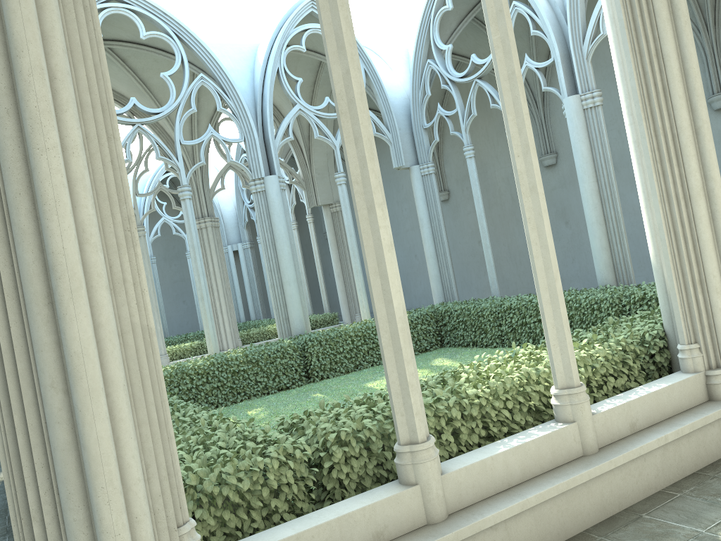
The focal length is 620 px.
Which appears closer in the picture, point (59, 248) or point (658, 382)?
point (59, 248)

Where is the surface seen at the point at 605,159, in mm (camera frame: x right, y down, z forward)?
(3958, -1789, 10072)

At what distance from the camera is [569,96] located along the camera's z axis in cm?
1042

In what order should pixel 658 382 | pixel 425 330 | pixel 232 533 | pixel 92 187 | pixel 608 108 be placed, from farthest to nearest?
pixel 608 108, pixel 425 330, pixel 658 382, pixel 232 533, pixel 92 187

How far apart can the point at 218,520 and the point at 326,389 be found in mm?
6870

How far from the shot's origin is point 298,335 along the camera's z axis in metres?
11.8

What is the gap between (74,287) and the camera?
253 cm

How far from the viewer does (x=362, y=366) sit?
1184cm

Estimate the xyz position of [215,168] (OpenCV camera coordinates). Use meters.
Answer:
(-6.31, -4.43, 27.21)

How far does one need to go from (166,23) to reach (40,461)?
10822mm

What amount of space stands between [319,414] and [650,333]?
2.91m

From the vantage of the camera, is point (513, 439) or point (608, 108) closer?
point (513, 439)

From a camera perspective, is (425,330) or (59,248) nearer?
(59,248)

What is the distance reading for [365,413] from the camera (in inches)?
157

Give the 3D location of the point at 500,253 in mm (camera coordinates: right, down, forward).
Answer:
(4175, -492, 18561)

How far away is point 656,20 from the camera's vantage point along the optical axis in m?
4.87

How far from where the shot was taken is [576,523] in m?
3.81

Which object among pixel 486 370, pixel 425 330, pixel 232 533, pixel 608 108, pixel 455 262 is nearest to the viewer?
pixel 232 533

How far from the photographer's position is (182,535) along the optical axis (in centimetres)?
286

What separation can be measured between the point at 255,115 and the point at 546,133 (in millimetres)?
7851

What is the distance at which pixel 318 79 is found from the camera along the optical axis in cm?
1684

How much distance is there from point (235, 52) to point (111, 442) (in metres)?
12.3

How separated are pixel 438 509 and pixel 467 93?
1690 centimetres
